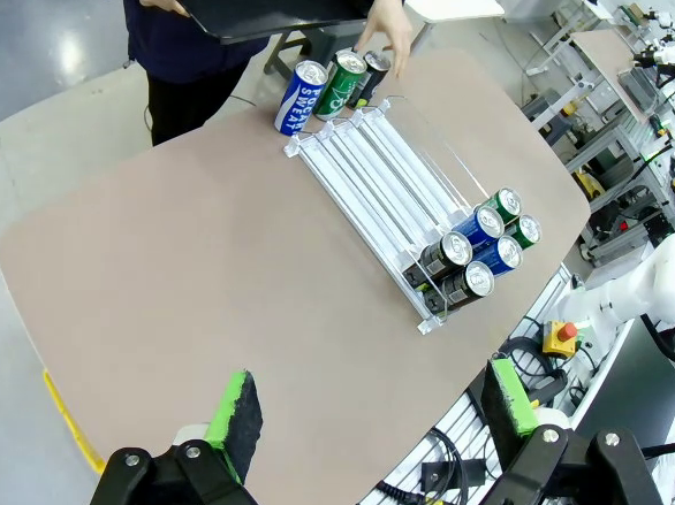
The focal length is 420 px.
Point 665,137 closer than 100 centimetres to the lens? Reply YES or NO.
NO
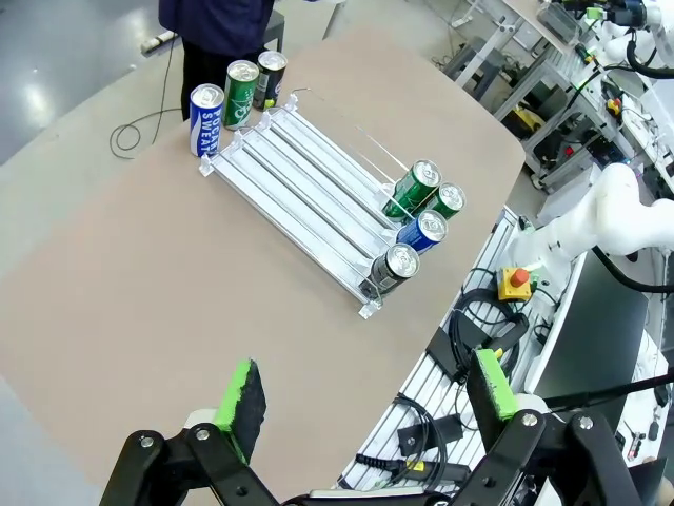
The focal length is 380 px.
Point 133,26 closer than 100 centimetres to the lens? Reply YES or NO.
NO
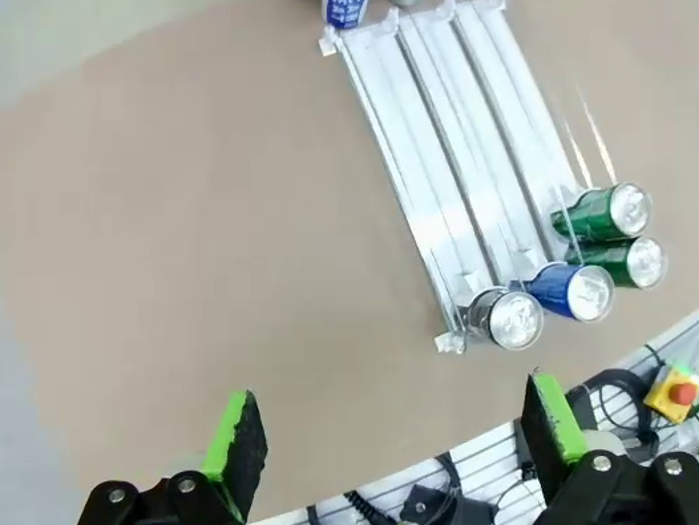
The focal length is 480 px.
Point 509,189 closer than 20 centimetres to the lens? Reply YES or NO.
NO
